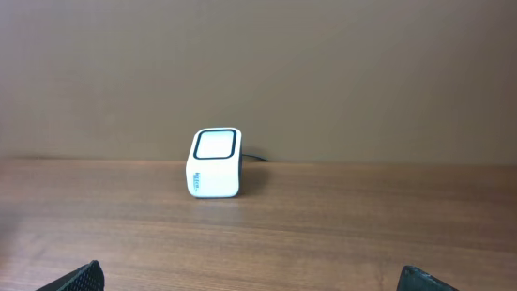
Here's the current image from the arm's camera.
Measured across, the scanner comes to 93 mm.
